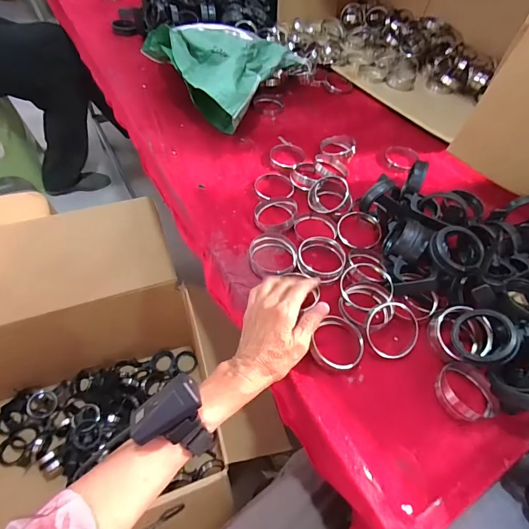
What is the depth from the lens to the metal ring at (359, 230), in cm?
58.4
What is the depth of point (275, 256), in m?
0.53
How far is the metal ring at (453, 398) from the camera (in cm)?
43.6
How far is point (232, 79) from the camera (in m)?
0.73
